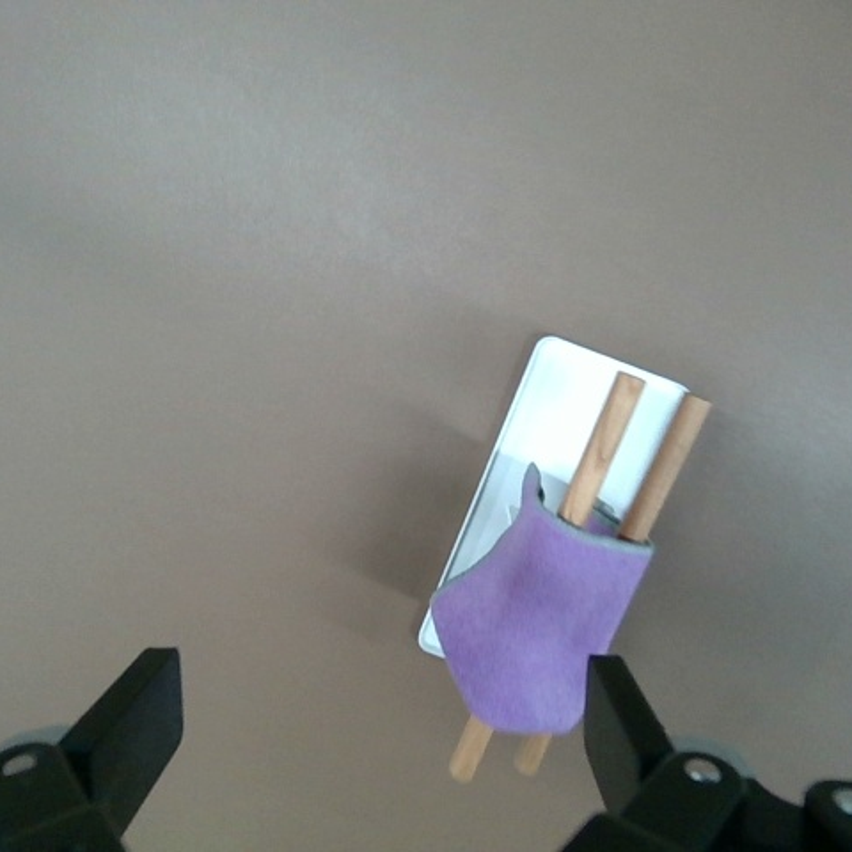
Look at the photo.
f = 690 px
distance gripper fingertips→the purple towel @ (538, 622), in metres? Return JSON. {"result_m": 0.201}
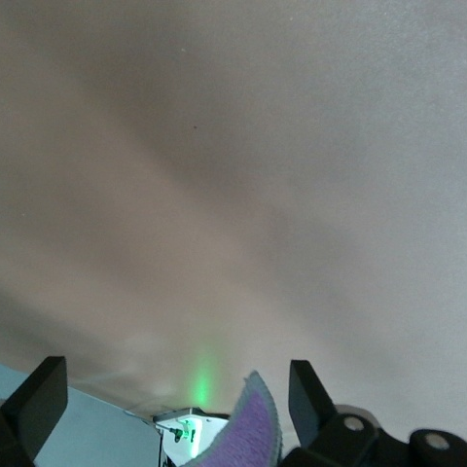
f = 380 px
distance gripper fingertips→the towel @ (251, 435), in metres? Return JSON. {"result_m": 0.043}
